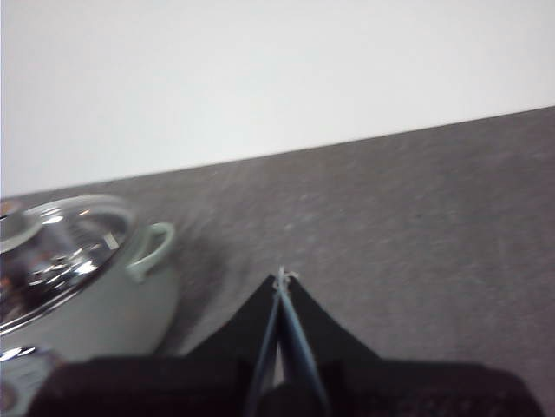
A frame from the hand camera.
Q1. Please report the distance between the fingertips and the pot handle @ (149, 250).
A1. About 312 mm.

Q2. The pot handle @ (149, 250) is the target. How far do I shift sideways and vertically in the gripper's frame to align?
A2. 141 mm left, 119 mm down.

